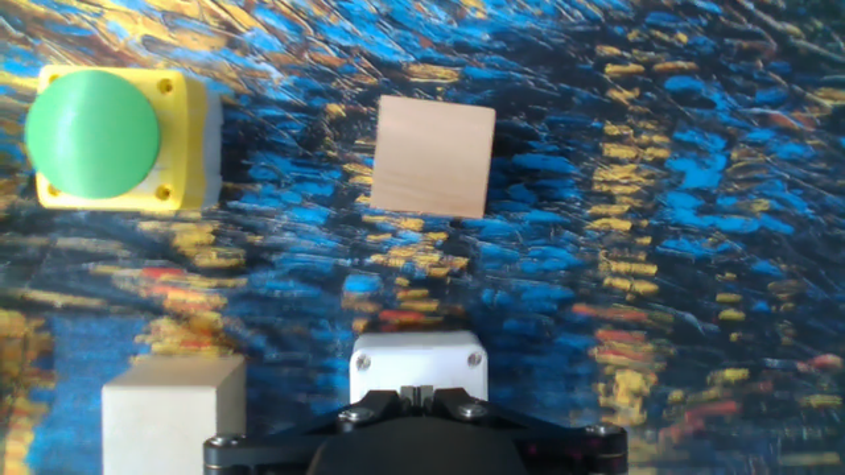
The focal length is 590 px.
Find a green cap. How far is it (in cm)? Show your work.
Pixel: (93, 124)
Endpoints: (25, 134), (159, 134)
Apparent size = 159 - 25 = 134 px
Real size ≈ 6.0 cm
Depth = focal length · real size / apparent size = 590 · 6.0 / 134 = 26.4 cm
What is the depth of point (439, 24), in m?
0.36
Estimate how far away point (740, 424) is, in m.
0.39
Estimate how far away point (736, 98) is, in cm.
37.5
